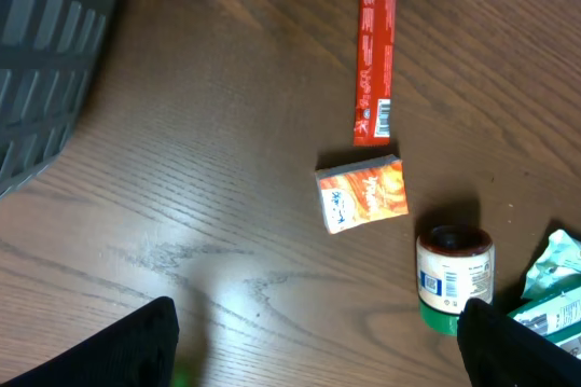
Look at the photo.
If each half of the frame held a separate inventory, which half's inventory, left or right, would contain the green lid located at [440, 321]?
Right

Which way should the green lid slide to reach the nearer side edge of the photo, right or left?
Right

